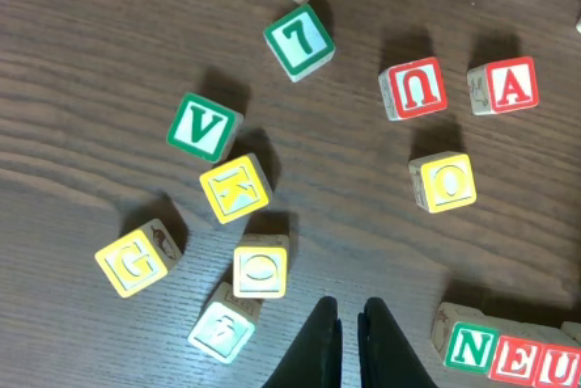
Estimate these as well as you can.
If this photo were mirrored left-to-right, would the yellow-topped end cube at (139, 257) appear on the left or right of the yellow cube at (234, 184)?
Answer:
Right
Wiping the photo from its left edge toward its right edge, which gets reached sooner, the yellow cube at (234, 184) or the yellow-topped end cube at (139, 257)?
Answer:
The yellow-topped end cube
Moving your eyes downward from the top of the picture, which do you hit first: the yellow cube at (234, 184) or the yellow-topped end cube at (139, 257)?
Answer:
The yellow cube
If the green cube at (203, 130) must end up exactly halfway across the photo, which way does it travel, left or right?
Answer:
Right
